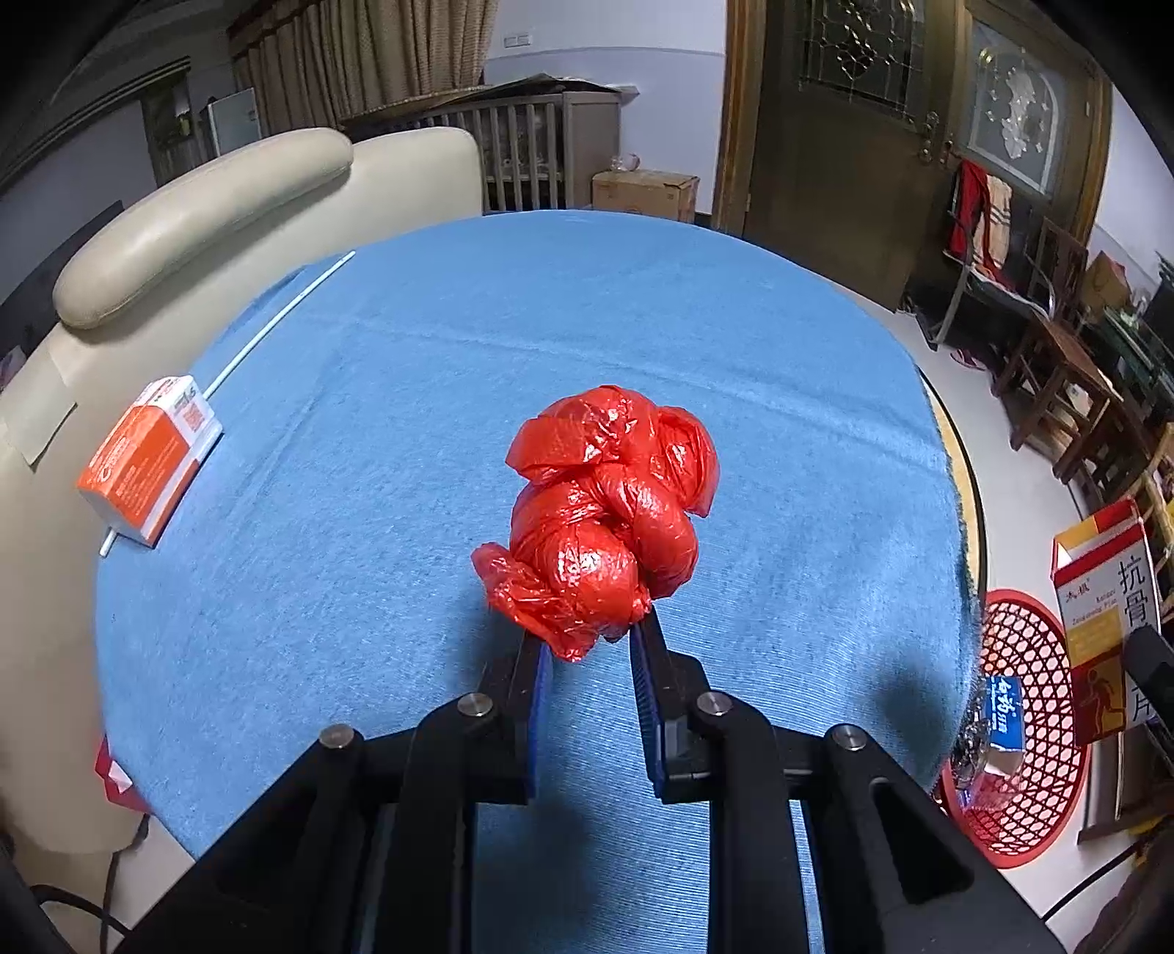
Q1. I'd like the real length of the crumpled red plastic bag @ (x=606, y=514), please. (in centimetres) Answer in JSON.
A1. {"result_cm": 6.9}

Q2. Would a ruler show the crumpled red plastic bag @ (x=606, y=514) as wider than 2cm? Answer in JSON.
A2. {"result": true}

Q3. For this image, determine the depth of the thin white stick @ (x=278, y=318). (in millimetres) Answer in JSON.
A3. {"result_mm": 408}

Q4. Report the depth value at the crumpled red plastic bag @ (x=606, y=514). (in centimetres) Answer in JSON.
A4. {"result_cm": 10.3}

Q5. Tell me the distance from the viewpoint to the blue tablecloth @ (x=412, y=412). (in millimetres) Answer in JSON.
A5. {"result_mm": 305}

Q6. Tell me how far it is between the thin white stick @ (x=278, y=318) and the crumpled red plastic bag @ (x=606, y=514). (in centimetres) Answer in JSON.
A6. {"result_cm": 52.5}

